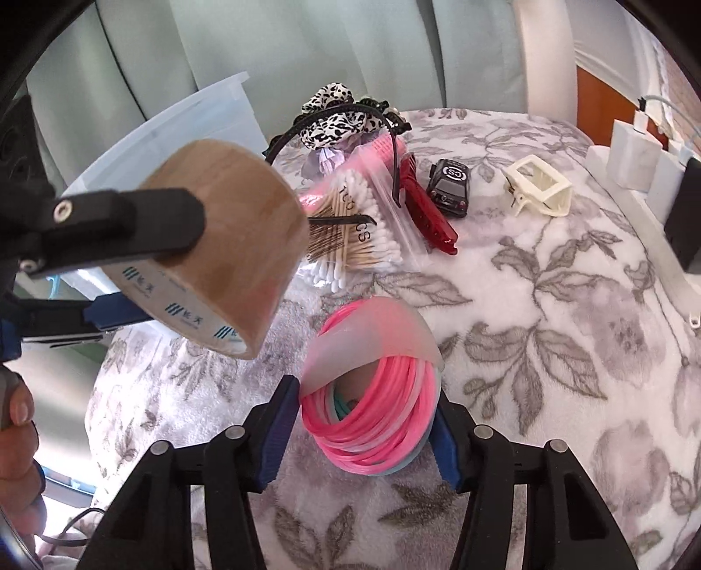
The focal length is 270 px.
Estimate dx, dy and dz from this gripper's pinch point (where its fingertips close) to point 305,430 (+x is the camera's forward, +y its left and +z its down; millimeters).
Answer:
(-11, 25, 22)

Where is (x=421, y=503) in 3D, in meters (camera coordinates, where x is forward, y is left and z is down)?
(0.084, -0.026, 0.078)

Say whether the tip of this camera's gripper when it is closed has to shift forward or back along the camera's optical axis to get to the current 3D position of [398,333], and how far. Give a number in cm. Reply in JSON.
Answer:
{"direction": "back", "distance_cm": 2.8}

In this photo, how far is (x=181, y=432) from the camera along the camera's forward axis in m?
0.14

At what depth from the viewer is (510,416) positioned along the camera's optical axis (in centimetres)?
9.2

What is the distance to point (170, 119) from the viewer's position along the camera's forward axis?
133mm

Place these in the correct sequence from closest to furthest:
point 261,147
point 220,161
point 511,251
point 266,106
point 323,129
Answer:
1. point 220,161
2. point 511,251
3. point 323,129
4. point 261,147
5. point 266,106

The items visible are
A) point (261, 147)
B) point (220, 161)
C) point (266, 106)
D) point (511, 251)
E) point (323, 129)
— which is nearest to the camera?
point (220, 161)

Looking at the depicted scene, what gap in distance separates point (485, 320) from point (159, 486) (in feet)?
0.47

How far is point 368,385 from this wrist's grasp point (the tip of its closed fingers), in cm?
3.8

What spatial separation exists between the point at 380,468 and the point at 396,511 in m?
0.03

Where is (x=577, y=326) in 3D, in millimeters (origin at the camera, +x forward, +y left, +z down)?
(100, -111, 9)

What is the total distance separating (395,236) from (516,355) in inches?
3.57

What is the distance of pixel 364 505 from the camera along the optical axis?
0.295 ft

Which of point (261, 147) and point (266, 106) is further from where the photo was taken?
point (266, 106)

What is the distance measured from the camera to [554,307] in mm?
110

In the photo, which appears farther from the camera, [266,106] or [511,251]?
[266,106]

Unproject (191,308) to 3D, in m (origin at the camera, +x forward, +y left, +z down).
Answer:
(0.064, 0.045, 0.000)

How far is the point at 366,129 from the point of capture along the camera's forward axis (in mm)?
174

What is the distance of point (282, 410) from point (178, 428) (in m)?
0.12

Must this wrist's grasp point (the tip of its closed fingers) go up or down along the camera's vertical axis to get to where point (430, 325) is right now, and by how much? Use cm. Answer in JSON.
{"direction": "up", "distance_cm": 2.8}

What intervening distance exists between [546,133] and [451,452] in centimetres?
35.8

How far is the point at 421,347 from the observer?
0.10 meters

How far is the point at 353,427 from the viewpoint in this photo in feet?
0.27

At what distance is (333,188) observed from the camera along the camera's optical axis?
0.496 ft

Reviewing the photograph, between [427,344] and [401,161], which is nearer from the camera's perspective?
[427,344]

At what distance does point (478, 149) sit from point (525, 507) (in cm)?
28.8
